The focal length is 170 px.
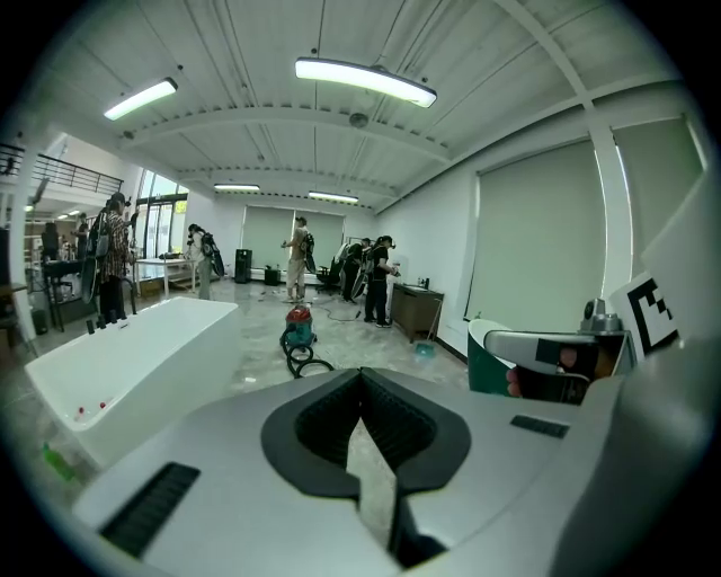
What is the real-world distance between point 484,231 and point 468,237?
0.254 m

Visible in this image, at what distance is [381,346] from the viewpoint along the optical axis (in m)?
2.242

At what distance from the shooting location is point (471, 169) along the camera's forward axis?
2.035 m

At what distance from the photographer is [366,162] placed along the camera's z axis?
117.67 inches

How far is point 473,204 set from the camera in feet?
6.861

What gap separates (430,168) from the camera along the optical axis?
2745mm

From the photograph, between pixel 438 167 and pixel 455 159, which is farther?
pixel 438 167

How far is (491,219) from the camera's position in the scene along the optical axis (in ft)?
6.239

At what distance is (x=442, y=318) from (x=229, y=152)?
4998 millimetres

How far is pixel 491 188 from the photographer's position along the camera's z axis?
1854 millimetres

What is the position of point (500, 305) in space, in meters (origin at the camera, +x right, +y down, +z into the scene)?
(1.750, 0.253, 1.759)

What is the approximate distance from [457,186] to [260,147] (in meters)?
3.540

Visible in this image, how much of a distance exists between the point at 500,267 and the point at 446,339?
128.2 cm

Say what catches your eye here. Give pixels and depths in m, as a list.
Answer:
- vacuum cleaner (299, 327): 1.912 m

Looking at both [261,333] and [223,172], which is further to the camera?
[223,172]

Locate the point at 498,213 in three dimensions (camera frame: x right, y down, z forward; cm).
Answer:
(184.1, -95.8, 179.7)

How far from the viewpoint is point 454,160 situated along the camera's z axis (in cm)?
211.4

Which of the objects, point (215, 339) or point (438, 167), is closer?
point (215, 339)
